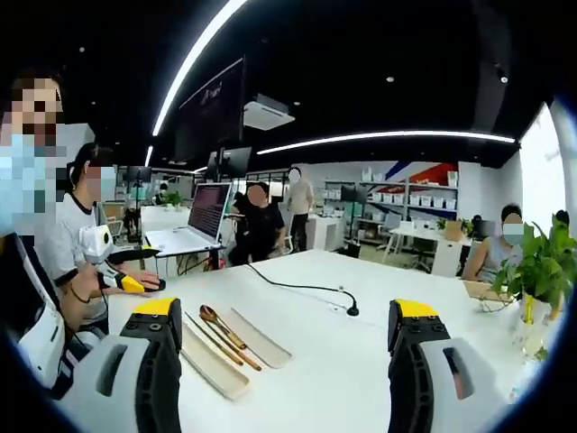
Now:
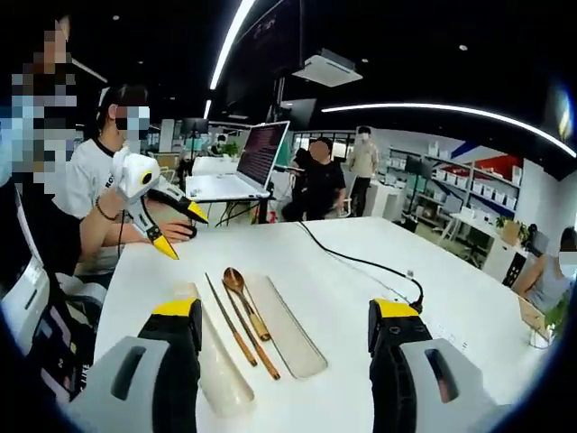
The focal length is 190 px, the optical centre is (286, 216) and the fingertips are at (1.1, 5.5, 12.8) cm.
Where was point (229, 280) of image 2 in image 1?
[205, 314]
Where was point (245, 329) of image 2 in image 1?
[227, 344]
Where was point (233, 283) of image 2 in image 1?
[209, 316]
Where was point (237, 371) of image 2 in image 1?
[231, 369]
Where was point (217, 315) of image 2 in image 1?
[203, 336]
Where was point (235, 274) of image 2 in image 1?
[209, 310]
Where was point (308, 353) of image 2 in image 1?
[277, 351]
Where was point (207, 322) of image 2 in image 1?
[197, 338]
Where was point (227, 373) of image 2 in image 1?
[224, 371]
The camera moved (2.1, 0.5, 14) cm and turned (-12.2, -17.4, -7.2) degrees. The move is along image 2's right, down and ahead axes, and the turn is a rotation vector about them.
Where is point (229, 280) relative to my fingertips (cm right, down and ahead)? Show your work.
Match in image 1: (205, 314)
Lens distortion: too large to triangulate
Estimated depth ≈ 34.6 cm
Right of the camera ≈ -11.3 cm
Down from the camera ≈ 12.5 cm
Offset = (right, down, depth) - fingertips = (-11.3, 12.5, 34.6) - (1.1, 5.5, 12.8) = (-12.4, 7.0, 21.8) cm
Between the fingers? no
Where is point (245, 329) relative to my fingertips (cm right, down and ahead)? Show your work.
Match in image 1: (227, 344)
Lens distortion: too large to triangulate
Estimated depth ≈ 25.1 cm
Right of the camera ≈ -6.3 cm
Down from the camera ≈ 17.6 cm
Offset = (right, down, depth) - fingertips = (-6.3, 17.6, 25.1) - (1.1, 5.5, 12.8) = (-7.4, 12.1, 12.3) cm
Between the fingers? no
